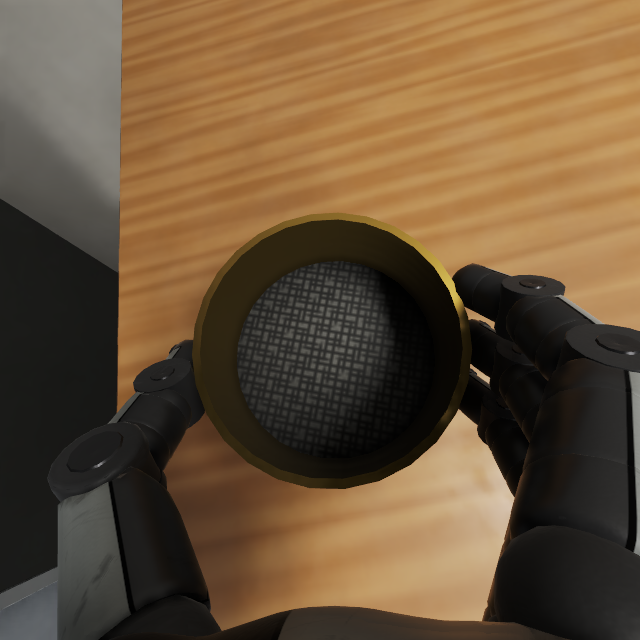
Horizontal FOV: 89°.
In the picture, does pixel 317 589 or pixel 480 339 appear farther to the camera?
pixel 317 589

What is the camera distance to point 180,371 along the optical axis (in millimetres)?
114

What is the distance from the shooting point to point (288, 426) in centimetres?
14.8

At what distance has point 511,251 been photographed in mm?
233

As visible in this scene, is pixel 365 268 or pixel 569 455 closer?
pixel 569 455

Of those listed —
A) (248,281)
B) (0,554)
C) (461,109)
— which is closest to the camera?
(248,281)

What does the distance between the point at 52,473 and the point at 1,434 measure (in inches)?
16.49

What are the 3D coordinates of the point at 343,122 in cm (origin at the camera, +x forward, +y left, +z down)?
(28.8, -2.1, -17.5)

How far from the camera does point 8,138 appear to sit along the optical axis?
652 millimetres

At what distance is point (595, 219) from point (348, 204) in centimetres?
17.9

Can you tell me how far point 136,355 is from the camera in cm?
24.1

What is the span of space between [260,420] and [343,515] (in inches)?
3.67

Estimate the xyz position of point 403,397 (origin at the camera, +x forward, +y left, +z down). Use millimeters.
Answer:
(146, -38, 35)

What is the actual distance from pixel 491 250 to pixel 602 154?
0.121m

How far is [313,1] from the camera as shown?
34.4cm

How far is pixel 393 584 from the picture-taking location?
0.181 meters

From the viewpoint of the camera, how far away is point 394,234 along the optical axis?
0.123 m

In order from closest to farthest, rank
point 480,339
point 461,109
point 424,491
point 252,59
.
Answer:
point 480,339
point 424,491
point 461,109
point 252,59

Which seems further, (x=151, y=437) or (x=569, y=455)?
(x=151, y=437)

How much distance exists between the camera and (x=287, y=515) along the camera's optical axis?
0.197 metres

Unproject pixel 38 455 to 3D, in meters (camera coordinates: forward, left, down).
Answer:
(0.403, 0.350, 0.168)

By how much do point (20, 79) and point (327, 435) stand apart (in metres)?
0.811

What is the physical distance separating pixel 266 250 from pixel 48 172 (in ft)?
2.957
